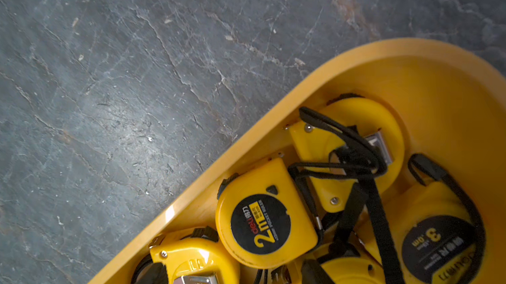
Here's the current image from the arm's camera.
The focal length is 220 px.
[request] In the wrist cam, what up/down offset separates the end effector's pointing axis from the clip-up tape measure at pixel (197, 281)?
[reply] 46mm down.
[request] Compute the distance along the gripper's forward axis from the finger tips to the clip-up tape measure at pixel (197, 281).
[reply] 33mm.
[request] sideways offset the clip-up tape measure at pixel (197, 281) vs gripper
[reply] 23mm left.
